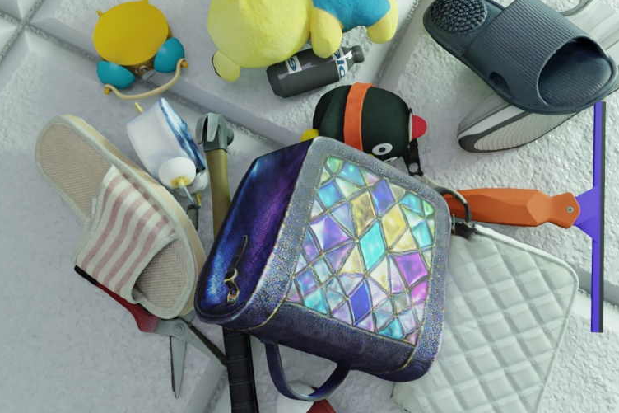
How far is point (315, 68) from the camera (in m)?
0.837
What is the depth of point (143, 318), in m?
0.786
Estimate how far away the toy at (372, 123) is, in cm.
80.9
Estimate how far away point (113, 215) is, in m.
0.738
